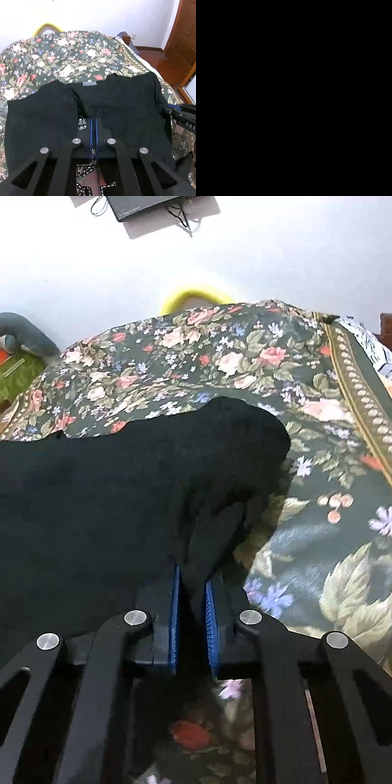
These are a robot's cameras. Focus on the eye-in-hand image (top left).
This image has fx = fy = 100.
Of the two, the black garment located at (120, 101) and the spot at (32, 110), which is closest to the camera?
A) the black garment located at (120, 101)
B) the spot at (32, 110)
B
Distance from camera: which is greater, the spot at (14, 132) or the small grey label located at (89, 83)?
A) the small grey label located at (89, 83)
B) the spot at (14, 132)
A
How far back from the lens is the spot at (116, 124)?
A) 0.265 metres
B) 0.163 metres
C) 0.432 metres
B
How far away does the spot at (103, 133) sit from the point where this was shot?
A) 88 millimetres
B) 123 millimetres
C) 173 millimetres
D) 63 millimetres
A
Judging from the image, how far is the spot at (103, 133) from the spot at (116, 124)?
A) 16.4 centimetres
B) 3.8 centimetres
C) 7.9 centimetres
C
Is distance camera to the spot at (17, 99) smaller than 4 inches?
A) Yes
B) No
B
